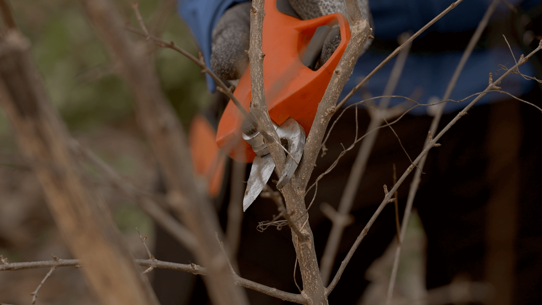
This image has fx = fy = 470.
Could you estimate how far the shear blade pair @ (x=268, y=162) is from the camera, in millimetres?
406 mm
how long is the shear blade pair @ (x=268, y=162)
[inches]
3.4 in
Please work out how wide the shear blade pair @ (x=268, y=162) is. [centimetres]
5.1 cm
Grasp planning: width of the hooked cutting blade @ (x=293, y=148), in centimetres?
2.2 cm
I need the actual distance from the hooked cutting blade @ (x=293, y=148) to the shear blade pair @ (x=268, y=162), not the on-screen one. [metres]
0.029 m
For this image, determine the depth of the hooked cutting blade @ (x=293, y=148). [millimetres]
390 mm
